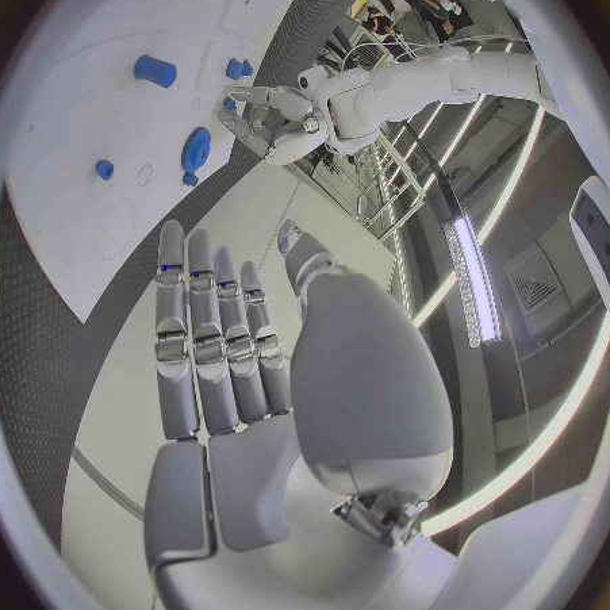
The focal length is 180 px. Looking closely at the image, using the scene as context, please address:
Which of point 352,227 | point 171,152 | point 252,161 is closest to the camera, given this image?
point 171,152

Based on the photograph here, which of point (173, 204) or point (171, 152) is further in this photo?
point (173, 204)

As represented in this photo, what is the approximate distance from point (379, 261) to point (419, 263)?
4.539 ft

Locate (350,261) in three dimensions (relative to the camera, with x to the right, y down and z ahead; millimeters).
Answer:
(332, -250, 1278)

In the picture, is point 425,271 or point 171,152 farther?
point 425,271

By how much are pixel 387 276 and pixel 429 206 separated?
2007 millimetres

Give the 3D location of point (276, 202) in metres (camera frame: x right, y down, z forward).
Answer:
(-0.205, -0.597, 1.231)

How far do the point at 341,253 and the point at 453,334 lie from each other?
1.489m

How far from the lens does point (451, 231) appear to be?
50.2 centimetres

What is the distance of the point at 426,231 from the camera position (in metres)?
2.278

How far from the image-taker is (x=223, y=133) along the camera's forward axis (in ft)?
0.877

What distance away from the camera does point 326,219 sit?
50.06 inches

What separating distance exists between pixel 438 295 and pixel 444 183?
1.070 m

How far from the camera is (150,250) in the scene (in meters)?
0.245

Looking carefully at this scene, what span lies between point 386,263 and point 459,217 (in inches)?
34.69

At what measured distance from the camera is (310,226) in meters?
1.258

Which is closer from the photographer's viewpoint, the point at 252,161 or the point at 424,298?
the point at 252,161

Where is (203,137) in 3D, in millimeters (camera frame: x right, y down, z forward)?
(-153, -205, 206)

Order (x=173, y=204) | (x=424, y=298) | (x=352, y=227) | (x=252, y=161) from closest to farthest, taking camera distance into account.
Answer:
(x=173, y=204) < (x=252, y=161) < (x=352, y=227) < (x=424, y=298)

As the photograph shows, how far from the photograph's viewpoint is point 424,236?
2303 mm

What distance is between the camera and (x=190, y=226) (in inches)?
14.41

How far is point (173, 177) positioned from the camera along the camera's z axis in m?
0.208

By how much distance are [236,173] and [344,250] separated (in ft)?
3.084
